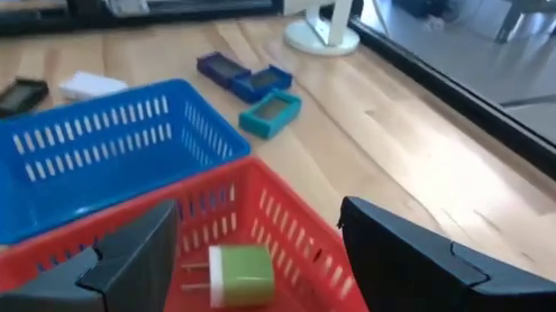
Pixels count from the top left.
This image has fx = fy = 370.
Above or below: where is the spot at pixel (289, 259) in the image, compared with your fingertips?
Below
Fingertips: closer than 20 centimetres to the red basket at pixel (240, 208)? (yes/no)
Yes
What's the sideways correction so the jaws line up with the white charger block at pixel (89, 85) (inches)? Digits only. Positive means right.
-6.4
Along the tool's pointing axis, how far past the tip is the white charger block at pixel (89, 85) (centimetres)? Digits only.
28.8
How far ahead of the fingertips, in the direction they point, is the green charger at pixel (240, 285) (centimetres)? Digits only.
6.6
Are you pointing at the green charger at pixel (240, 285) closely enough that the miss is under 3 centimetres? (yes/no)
No
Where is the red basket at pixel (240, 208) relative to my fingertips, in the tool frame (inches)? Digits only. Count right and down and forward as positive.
(-0.2, 2.4, 4.8)
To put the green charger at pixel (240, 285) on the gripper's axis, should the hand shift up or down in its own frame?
down
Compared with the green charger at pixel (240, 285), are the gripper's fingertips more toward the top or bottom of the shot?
Top
